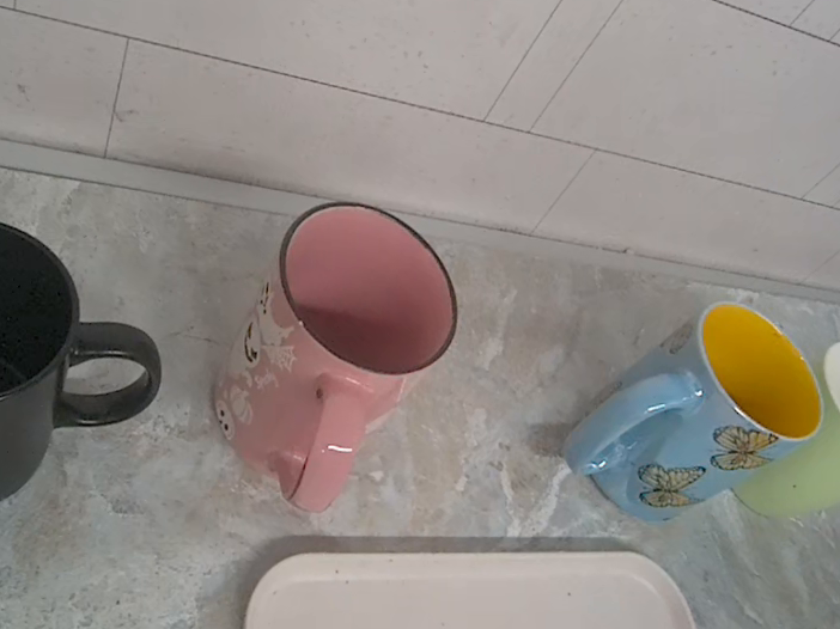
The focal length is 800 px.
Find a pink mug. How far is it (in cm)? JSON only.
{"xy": [354, 316], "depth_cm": 41.4}
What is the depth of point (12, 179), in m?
0.446
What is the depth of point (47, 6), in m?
0.434
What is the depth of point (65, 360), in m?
0.309
